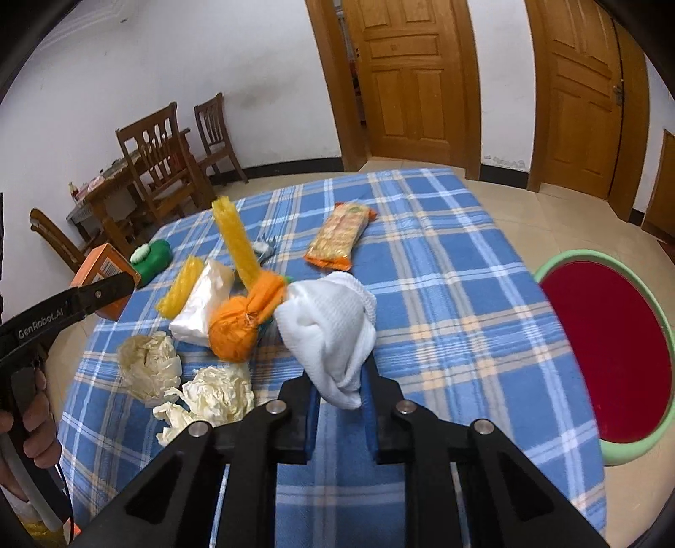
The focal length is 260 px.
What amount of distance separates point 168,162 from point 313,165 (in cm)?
113.5

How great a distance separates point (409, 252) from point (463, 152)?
1.807m

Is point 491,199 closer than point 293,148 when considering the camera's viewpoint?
Yes

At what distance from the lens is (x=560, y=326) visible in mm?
145

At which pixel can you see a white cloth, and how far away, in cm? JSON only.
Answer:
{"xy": [333, 333], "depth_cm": 9.2}

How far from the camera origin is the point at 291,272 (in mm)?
248

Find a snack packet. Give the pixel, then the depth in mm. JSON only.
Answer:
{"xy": [340, 236], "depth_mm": 240}

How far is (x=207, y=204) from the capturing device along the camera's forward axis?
1533 mm

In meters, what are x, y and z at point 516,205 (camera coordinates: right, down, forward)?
(1.048, -0.512, 1.201)

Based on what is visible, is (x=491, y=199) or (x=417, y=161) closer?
(x=491, y=199)

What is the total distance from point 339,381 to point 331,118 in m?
1.925

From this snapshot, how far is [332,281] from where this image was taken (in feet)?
0.363

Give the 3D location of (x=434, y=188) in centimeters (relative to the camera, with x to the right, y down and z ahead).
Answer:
(13.2, -14.4, 31.8)

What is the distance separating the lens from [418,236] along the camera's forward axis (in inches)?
9.78

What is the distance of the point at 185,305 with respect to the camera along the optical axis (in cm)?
17.7

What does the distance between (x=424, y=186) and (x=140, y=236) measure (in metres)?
1.790

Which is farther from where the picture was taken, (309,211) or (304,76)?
(304,76)

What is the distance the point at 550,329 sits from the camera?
146 mm

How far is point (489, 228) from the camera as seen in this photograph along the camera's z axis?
239mm
